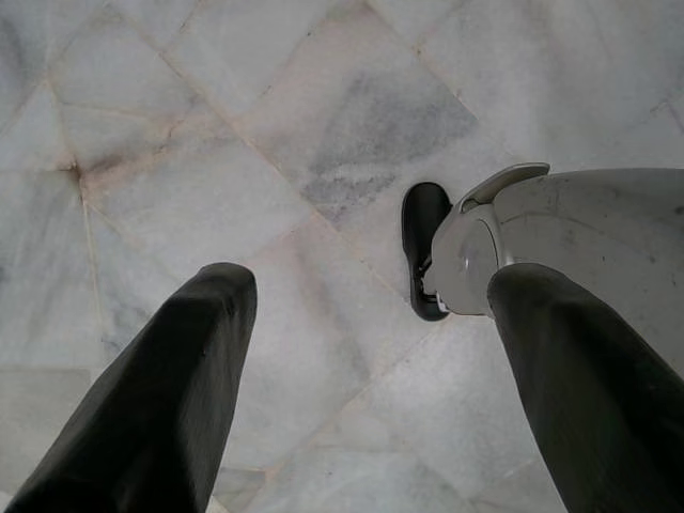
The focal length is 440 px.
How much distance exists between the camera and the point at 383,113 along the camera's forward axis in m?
0.60

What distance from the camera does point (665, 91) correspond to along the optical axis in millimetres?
578

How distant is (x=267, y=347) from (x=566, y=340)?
0.61 metres

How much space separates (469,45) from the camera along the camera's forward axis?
582 mm

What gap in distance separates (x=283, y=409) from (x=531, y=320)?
636 mm

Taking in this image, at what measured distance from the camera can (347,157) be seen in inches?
24.03

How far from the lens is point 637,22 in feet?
1.86

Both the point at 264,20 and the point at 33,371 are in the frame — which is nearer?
the point at 264,20

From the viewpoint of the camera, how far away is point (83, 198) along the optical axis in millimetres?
645

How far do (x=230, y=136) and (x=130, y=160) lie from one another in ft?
0.50

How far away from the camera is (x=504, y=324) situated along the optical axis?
0.321 feet

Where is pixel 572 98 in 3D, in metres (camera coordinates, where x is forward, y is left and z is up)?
(0.585, -0.303, 0.210)

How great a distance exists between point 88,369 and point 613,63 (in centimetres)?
89.1

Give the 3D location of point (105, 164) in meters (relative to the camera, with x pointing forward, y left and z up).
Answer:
(0.635, 0.351, 0.134)

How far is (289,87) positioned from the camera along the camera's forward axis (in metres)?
0.60

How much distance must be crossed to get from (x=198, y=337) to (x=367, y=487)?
70.2 cm

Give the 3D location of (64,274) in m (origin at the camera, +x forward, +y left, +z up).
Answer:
(0.666, 0.431, -0.028)

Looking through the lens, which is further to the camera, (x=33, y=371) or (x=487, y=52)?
(x=33, y=371)

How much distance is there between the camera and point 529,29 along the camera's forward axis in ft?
1.89

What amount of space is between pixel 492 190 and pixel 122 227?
1.852ft
